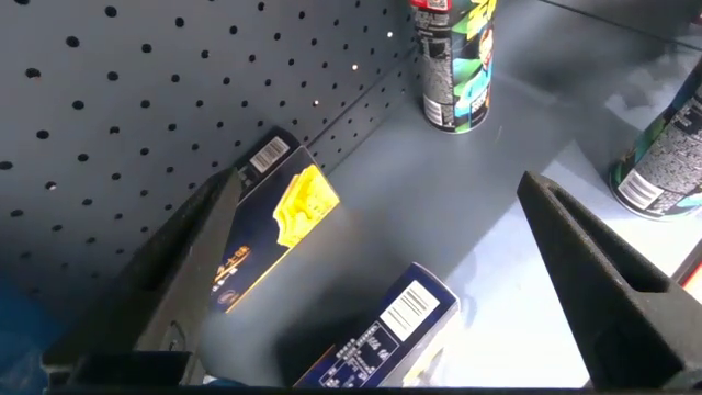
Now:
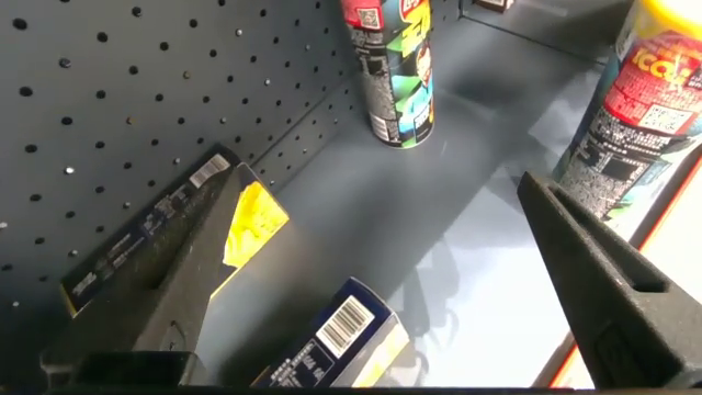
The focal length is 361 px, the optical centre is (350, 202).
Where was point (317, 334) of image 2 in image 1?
[381, 316]
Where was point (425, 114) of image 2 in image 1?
[481, 98]
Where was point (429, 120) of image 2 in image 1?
[485, 104]
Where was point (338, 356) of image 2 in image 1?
[403, 338]
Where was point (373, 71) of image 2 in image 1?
[434, 54]
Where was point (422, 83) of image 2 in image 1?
[483, 67]
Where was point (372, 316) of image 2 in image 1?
[437, 302]
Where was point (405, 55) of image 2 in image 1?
[469, 37]
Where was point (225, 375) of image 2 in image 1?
[280, 349]
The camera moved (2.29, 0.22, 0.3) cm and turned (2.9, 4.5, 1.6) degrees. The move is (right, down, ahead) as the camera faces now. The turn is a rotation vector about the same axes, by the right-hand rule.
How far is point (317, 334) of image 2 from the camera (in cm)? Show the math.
Match in image 1: (381, 316)
Lens distortion: small
With the camera's turn undone = (381, 316) rotated by (-2.9, -4.5, -1.6) degrees = (356, 335)
Parallax in x = 356 - 317 = 39 px
Pixels from centre = 356 - 350 = 6 px
Depth = (focal length × move right - pixels from centre × move ahead) / parallax = (361 × 2.29 - 6 × 0.3) / 39 = (826.69 - 1.8) / 39 = 824.89 / 39 = 21.2 cm
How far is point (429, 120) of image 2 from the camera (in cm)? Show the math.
Match in image 1: (485, 104)
Lens distortion: small
With the camera's turn undone = (485, 104) rotated by (-2.9, -4.5, -1.6) degrees = (450, 122)
Parallax in x = 450 - 429 = 21 px
Pixels from centre = 450 - 350 = 100 px
Depth = (focal length × move right - pixels from centre × move ahead) / parallax = (361 × 2.29 - 100 × 0.3) / 21 = (826.69 - 30) / 21 = 796.69 / 21 = 37.9 cm
